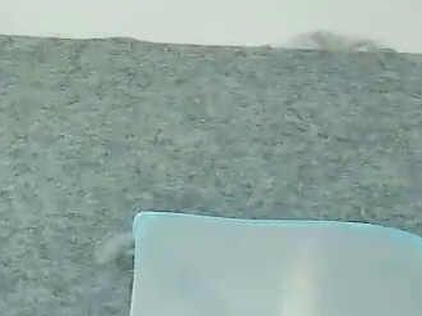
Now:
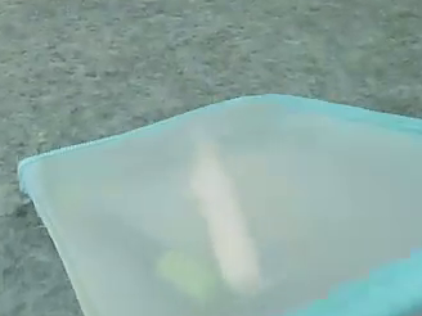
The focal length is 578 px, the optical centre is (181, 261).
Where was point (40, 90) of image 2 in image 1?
[273, 140]
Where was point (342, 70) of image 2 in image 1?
out of view
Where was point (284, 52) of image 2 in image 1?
out of view
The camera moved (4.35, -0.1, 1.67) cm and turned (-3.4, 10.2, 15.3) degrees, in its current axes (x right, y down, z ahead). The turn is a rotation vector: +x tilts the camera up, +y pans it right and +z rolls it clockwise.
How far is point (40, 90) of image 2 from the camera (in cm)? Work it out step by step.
In image 1: (273, 140)
Lens distortion: small
Without the rotation = (273, 140) rotated by (3.4, -10.2, -15.3) degrees = (131, 98)
Disparity in x = 131 − 40 = 91 px
Pixels from centre = 131 − 181 = -50 px
Depth = (focal length × move right − pixels from centre × move ahead) ÷ disparity = (578 × 4.35 − (-50) × 1.67) ÷ 91 = (2514.3 − (-83.5)) ÷ 91 = 2597.8 ÷ 91 = 28.5 cm
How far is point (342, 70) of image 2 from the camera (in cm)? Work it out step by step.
In image 1: out of view, so can't triangulate
Depth ≈ 28.9 cm
